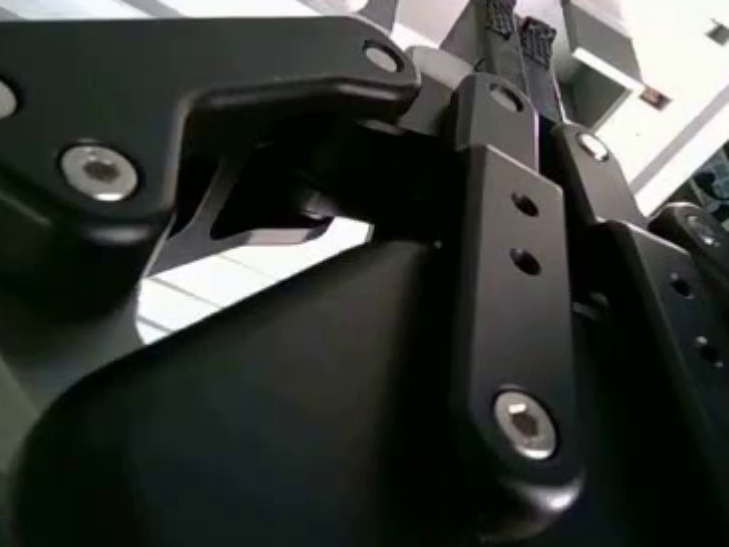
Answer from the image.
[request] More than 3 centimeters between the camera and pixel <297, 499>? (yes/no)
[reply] Yes
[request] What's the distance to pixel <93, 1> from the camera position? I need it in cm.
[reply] Maybe 29.9 centimeters.
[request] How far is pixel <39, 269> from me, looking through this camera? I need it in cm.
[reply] It's roughly 7.6 centimeters from the lens.
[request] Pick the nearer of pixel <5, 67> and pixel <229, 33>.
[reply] It looks like pixel <5, 67> is nearer.
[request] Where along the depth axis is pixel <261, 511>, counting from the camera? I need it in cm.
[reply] Its depth is about 6.4 centimeters.
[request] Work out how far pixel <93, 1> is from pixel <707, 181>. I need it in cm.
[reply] About 117.5 centimeters, straight-line.
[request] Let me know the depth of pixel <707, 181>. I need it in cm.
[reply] Looks like 126.5 centimeters.
